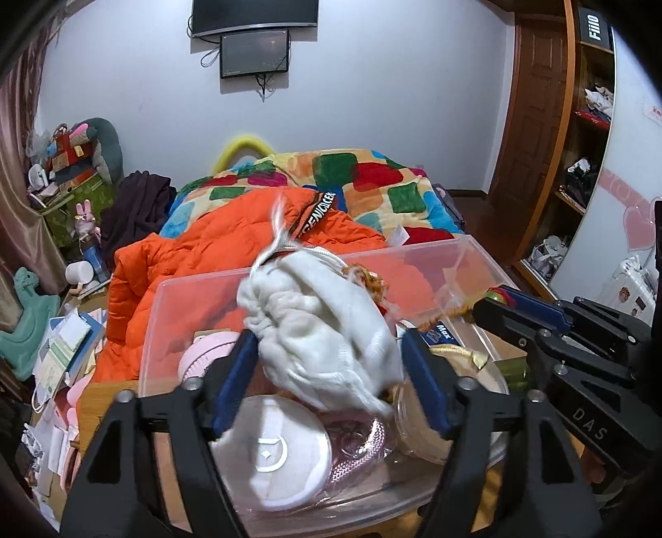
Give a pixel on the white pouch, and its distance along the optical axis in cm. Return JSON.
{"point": [323, 326], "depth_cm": 10.4}
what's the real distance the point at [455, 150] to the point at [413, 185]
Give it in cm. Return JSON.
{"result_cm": 160.4}
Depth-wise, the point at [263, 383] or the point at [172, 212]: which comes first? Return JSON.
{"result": "point at [263, 383]"}
